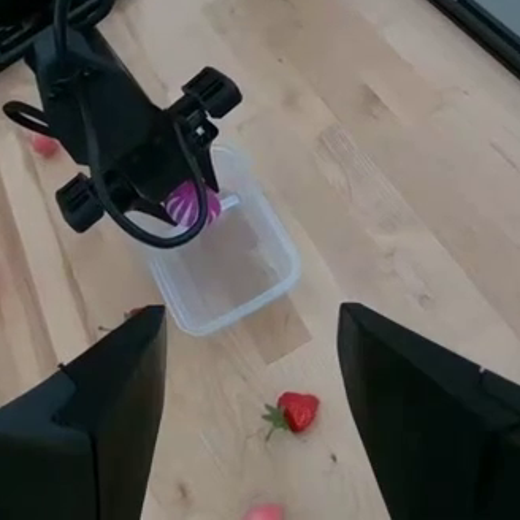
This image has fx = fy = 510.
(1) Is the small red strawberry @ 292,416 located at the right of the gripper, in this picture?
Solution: yes
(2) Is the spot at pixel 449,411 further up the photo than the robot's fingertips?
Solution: no
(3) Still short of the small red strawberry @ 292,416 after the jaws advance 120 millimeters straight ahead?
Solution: yes
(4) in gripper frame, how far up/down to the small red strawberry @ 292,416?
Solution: down: 223 millimeters
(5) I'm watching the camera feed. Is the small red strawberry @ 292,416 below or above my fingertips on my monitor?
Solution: below
